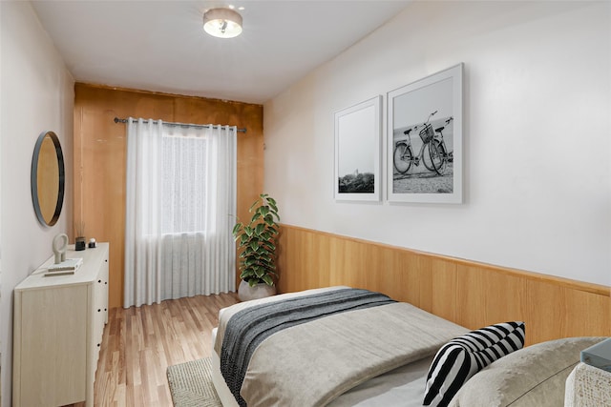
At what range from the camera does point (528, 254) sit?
1.62 meters

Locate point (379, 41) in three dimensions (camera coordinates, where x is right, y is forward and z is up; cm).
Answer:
(58, 257, 126)

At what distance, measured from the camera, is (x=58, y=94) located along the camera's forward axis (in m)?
3.04

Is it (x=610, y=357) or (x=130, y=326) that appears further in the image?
(x=130, y=326)

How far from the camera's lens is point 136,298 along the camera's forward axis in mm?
4066

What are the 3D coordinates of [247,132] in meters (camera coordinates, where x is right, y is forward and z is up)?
(-0.83, 4.76, 1.02)

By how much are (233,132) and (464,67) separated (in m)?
3.25

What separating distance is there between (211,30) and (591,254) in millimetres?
2640

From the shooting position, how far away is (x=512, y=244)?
66.5 inches

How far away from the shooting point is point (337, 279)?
2.99 m

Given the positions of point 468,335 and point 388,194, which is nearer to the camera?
point 468,335

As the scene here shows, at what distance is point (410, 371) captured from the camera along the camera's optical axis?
1430 millimetres

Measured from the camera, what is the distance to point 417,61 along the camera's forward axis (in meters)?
2.24

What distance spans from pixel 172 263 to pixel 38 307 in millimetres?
2284

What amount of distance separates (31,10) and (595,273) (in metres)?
3.58

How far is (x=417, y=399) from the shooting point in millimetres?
1219

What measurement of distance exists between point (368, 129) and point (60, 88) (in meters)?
2.90

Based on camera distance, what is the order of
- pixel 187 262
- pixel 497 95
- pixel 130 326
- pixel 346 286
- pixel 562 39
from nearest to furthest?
pixel 562 39 < pixel 497 95 < pixel 346 286 < pixel 130 326 < pixel 187 262

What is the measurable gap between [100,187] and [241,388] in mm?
3340

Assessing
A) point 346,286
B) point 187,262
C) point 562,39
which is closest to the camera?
point 562,39

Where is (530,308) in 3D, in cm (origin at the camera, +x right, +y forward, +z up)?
(107, 158, -50)

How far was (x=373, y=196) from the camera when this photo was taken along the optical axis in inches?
102
